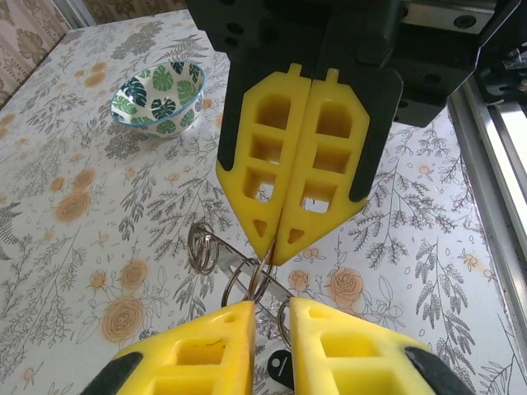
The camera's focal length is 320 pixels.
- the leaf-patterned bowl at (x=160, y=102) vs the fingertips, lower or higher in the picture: higher
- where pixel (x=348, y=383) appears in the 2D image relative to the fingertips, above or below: below
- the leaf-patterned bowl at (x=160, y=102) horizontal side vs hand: left
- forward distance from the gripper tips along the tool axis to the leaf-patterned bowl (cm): 38
